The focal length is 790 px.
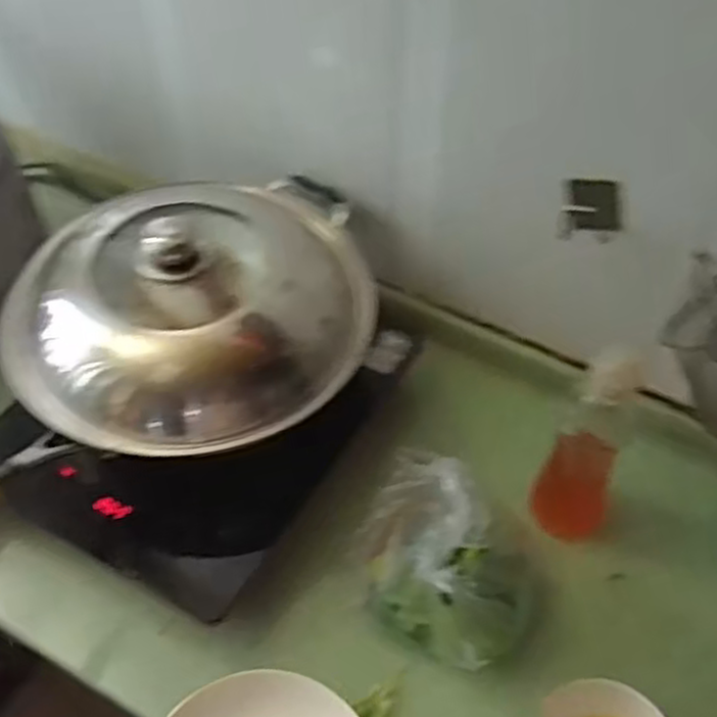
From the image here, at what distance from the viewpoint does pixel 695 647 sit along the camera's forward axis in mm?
697

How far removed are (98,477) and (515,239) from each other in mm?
495

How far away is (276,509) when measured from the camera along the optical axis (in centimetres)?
90.0

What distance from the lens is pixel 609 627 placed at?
0.71 meters

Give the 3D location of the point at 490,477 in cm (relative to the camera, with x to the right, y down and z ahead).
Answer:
(15.2, 14.2, 88.0)

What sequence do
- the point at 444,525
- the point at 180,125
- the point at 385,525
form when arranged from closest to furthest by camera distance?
the point at 444,525 < the point at 385,525 < the point at 180,125

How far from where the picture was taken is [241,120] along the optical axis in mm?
970

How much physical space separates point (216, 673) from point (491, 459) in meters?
0.38

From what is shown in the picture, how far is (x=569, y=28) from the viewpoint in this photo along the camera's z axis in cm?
66.5

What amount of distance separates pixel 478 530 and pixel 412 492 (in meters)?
0.07

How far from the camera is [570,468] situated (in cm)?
71.1

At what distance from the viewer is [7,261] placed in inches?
36.92

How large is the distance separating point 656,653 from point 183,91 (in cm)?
77.6

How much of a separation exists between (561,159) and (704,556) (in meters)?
0.40

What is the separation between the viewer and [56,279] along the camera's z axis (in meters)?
0.76

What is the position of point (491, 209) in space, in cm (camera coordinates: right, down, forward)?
(13.0, -13.2, 79.4)

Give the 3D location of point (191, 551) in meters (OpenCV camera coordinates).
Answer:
(-0.189, 0.225, 0.872)

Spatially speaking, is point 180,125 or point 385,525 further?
point 180,125

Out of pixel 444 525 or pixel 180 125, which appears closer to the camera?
pixel 444 525

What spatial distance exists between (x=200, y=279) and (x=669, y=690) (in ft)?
1.88

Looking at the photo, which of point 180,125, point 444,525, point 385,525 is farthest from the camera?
point 180,125

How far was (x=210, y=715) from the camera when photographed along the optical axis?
54.1cm
